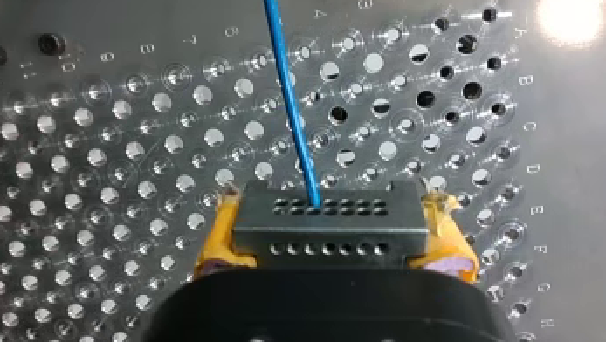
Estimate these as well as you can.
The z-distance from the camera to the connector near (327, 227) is four inches.
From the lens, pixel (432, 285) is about three inches away.
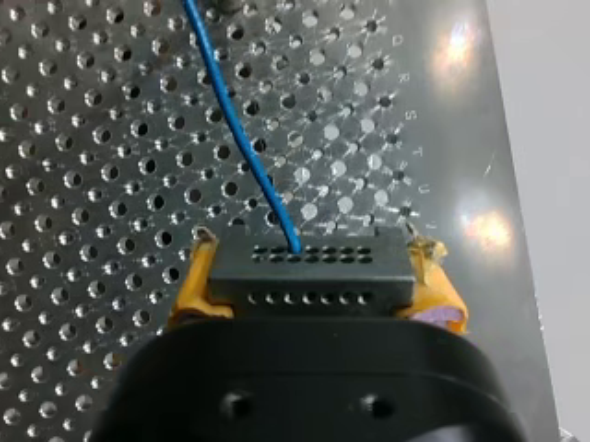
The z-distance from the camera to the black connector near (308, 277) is four inches.
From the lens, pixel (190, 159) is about thirteen inches away.
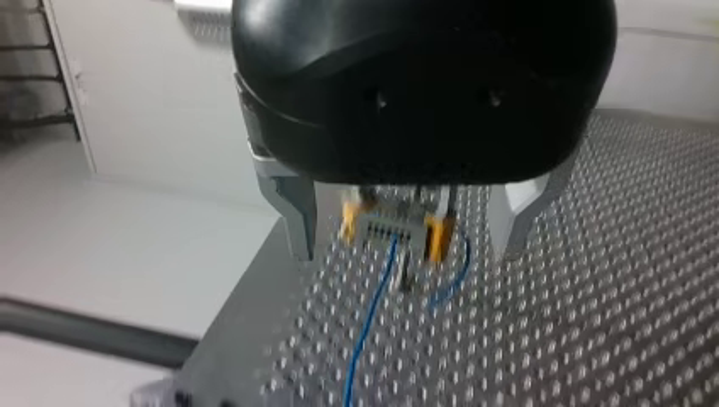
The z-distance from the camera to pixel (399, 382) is fourteen inches.
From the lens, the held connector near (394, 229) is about twelve inches away.
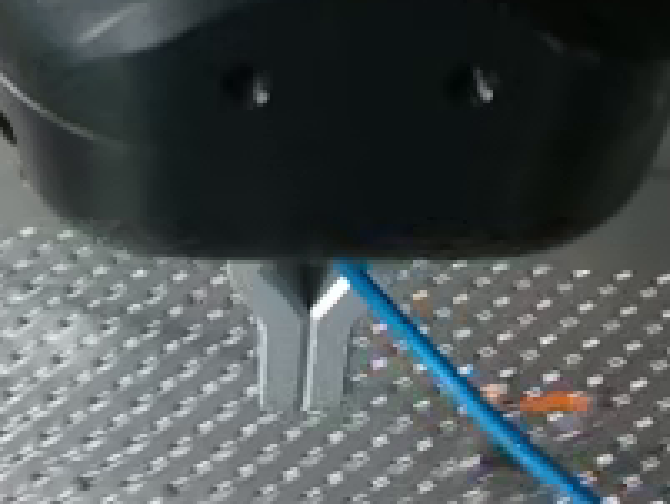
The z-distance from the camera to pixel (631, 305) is twenty inches.
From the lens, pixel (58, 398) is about eighteen inches away.
